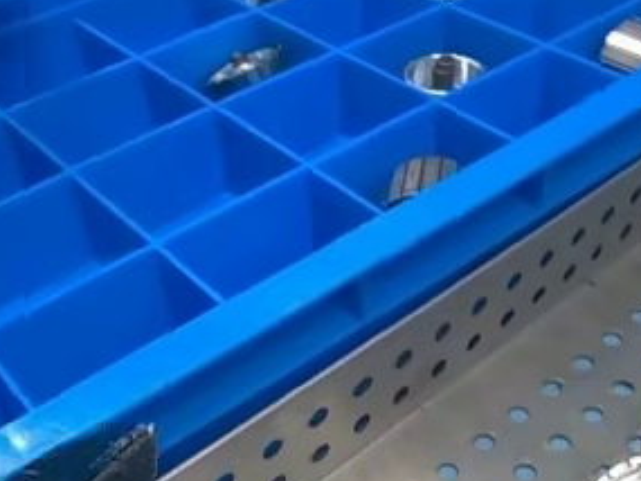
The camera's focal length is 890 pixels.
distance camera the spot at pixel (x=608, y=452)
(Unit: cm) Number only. 25.0
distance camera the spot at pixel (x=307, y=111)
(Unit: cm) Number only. 36.4
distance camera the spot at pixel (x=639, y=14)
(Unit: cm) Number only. 38.3
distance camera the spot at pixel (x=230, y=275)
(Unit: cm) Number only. 29.5
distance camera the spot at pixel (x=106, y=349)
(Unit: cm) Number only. 27.0
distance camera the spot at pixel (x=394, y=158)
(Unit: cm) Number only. 32.4
